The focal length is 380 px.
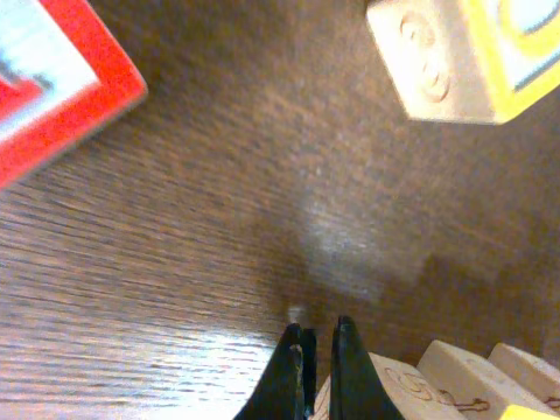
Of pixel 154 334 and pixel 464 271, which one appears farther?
pixel 464 271

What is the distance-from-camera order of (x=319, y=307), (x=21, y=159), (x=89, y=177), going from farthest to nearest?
(x=319, y=307) → (x=89, y=177) → (x=21, y=159)

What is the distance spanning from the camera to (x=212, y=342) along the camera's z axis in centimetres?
9.7

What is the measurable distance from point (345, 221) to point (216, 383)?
55 millimetres

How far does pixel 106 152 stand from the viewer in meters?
0.080

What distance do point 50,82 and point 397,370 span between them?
0.352 ft

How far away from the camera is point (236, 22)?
8.1cm

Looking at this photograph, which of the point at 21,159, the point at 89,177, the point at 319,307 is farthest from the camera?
the point at 319,307

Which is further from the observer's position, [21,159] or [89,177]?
[89,177]

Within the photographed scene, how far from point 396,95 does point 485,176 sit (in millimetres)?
42

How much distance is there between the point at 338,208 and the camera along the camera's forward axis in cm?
9.9

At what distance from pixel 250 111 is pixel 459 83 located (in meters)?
0.045

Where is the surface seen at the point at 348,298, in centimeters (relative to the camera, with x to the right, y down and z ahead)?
(2.0, 2.5, 10.7)

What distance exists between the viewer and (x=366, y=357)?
0.074 m

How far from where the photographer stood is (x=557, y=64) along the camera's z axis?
7.0 cm

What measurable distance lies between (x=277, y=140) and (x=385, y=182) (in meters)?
0.033

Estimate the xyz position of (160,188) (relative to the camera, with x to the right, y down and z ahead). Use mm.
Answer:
(-26, -5, 85)

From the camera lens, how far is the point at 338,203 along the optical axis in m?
0.099

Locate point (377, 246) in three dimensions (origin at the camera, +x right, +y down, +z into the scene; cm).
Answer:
(2.8, 1.0, 10.6)

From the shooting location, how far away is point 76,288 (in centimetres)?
8.5

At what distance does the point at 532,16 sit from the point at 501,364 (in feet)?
0.368

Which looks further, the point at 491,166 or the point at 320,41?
the point at 491,166

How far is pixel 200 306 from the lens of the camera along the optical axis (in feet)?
0.309
